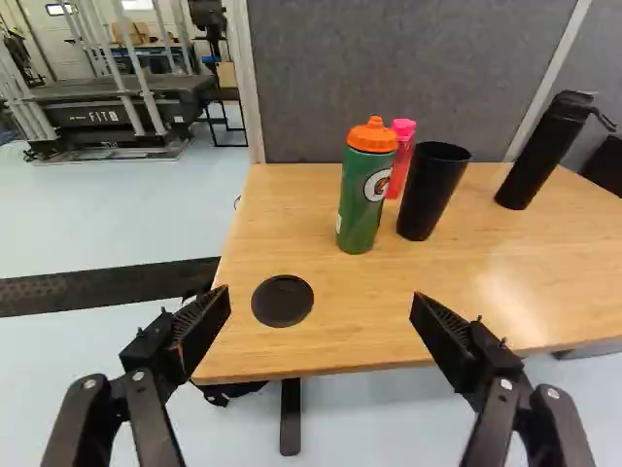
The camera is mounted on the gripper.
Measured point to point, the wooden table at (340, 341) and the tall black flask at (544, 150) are 576 mm apart.
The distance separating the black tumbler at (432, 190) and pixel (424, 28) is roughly 480 mm.
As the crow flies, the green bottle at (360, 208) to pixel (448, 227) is 256 mm.
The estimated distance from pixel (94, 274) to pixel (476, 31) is 1901 mm.
